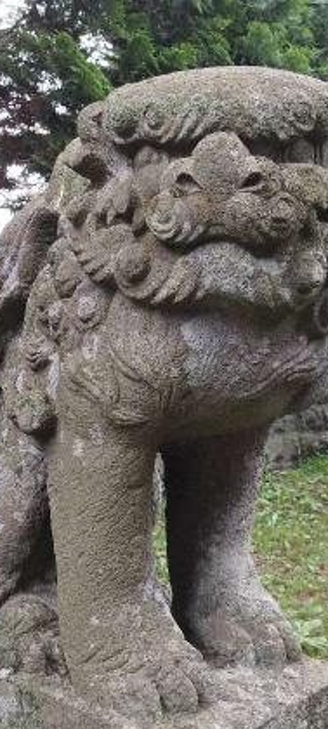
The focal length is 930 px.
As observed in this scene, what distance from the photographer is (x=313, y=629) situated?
396 centimetres

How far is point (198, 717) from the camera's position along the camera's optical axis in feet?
5.20

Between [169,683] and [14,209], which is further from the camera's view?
[14,209]

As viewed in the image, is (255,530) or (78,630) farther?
(255,530)

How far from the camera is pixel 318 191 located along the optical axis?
1.48 metres

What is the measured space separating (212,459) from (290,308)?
0.48 m

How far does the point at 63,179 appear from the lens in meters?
1.87

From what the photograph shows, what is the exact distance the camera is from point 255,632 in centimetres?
186

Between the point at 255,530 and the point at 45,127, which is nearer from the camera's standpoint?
the point at 255,530

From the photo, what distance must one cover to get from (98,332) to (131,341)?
0.30ft

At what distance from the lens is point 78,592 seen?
5.59 feet

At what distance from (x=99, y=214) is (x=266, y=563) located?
3668 millimetres

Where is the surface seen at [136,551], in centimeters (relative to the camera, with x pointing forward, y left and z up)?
(170, 5, -34)

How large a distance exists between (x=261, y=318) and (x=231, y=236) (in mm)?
150

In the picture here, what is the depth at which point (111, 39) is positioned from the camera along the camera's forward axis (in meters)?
6.72

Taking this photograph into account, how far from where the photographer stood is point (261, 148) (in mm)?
1495

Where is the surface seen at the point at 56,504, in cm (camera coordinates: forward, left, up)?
(174, 20, -26)

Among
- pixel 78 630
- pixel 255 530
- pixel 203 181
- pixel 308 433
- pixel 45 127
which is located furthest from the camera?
pixel 308 433

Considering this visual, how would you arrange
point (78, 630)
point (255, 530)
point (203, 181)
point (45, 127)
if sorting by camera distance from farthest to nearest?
point (45, 127) → point (255, 530) → point (78, 630) → point (203, 181)

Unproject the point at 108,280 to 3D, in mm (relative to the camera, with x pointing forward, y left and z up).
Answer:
(1592, 95, 145)

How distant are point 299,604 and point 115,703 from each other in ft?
9.28

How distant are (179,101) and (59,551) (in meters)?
0.83

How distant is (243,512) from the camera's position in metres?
1.92
